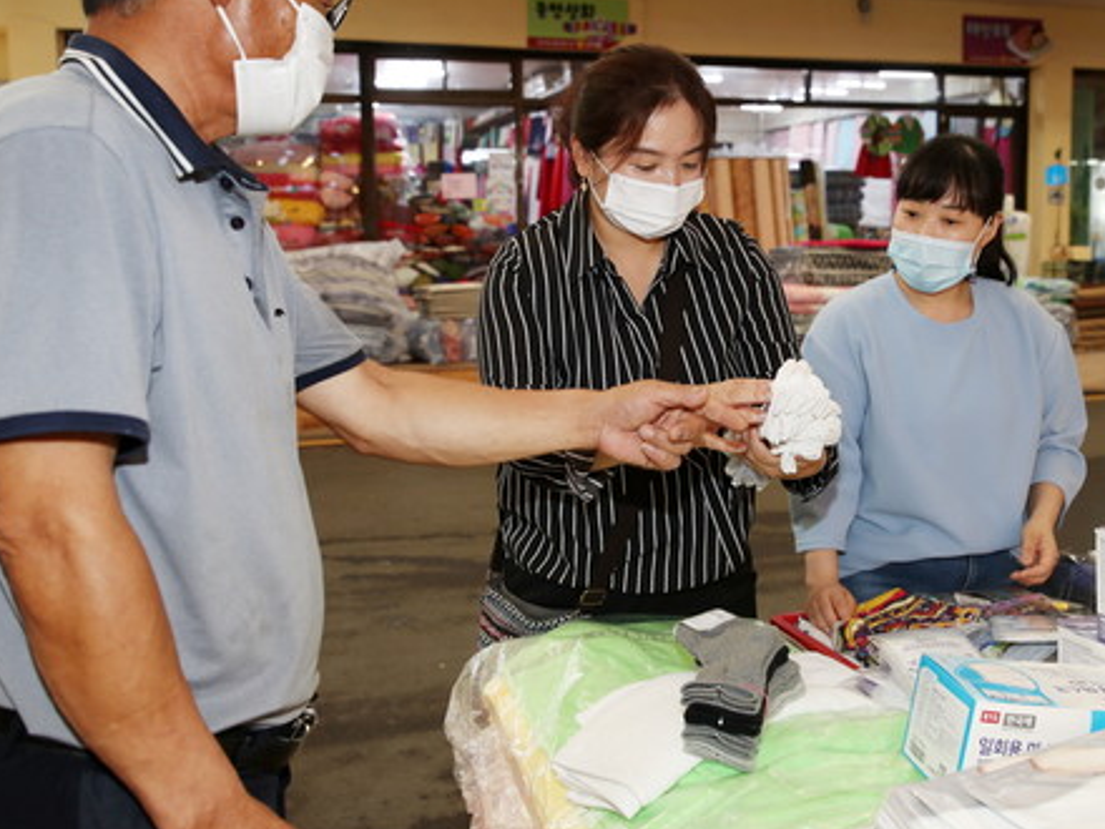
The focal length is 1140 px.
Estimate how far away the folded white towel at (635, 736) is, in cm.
140.2
